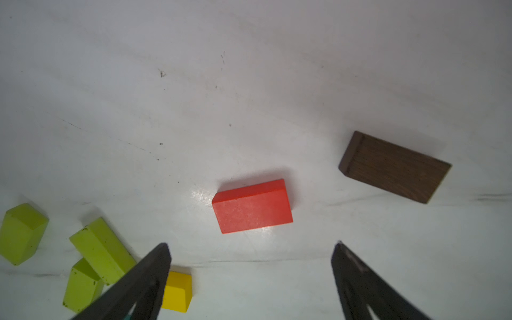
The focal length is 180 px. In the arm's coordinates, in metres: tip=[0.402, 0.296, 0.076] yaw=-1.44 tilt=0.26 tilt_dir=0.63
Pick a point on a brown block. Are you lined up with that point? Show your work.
Brown block: pixel (395, 167)
Going straight down, the gripper lands at: (255, 205)
Gap right in the picture ≈ 0.094 m
Gap up in the picture ≈ 0.034 m
Picture right, in the arm's axes = (cos(yaw), sin(yaw)) = (cos(-1.44), sin(-1.44)) = (0.130, -0.991)
Picture up, in the arm's axes = (-sin(yaw), cos(yaw)) = (0.991, 0.130)
Move = gap right × picture right + gap up × picture up = 0.094 × (0.130, -0.991) + 0.034 × (0.991, 0.130) = (0.046, -0.089) m
New position = tip + move = (0.402, 0.296) + (0.046, -0.089) = (0.448, 0.207) m
Length of the move = √(0.046² + (-0.089)²) = 0.100 m
Lined up (within 0.02 m)? 0.100 ≥ 0.02, so no
